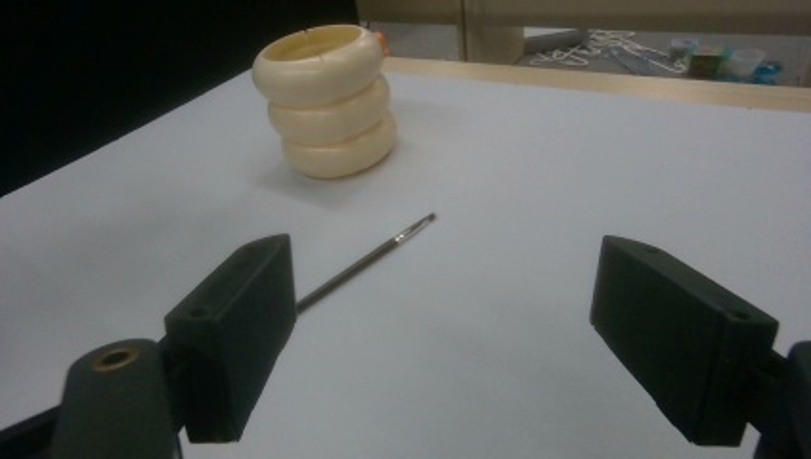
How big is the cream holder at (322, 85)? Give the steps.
True size ≈ 13.2 cm
Edge pixels: (309, 29), (345, 174)
Apparent size = √((345 - 309)² + (174 - 29)²) = 149 px
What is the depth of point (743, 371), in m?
0.061
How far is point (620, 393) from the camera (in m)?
0.185
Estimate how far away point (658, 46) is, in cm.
201.5
